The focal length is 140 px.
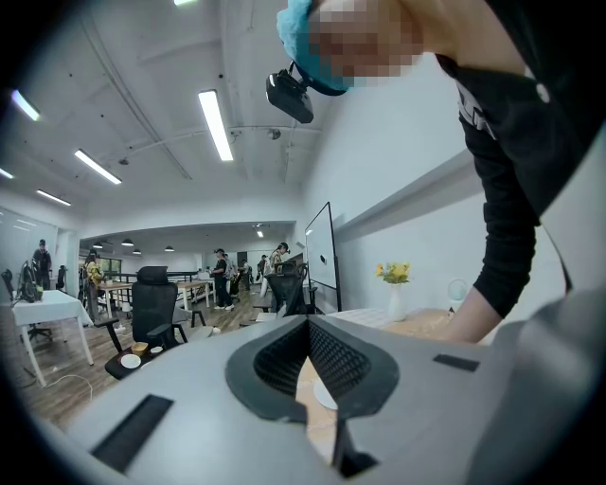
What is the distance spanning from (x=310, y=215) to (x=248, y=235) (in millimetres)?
3180

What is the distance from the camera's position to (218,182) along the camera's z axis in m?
2.987

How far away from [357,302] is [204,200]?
3663 millimetres

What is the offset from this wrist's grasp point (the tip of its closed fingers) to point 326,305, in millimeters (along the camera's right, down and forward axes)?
(386, 1085, 2387)

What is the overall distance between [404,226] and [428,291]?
0.467 meters

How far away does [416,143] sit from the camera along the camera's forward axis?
0.565 meters

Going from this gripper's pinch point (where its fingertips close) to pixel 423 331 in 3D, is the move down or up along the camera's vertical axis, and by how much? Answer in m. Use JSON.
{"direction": "down", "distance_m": 0.351}

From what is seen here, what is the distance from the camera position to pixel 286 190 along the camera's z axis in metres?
3.252

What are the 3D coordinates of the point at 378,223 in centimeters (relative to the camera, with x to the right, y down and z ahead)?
(64.9, -18.3, 117.5)

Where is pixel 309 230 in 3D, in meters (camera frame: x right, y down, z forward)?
(0.069, -0.209, 2.250)

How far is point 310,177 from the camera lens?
2.541 meters

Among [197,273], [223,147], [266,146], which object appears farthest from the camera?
[197,273]

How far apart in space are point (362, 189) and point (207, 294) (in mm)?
4297

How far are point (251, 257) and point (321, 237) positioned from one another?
3949mm

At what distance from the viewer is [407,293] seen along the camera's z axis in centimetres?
88.3

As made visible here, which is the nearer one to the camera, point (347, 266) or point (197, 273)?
point (347, 266)

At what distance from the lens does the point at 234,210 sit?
2.984 m

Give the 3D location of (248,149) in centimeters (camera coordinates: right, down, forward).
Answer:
(-99.9, -168.6, 217.7)

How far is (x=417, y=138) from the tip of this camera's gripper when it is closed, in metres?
0.974

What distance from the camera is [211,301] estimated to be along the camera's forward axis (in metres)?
3.879

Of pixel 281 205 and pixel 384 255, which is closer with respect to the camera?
pixel 384 255

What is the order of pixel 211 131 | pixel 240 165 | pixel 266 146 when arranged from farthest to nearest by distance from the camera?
pixel 240 165 → pixel 266 146 → pixel 211 131

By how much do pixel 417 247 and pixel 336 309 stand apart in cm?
165.2

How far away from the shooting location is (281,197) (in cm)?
320.8

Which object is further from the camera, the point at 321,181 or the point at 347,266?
the point at 321,181

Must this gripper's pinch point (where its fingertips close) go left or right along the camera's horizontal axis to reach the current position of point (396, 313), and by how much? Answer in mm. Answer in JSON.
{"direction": "right", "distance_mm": 499}

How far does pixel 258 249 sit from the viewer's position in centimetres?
505.5
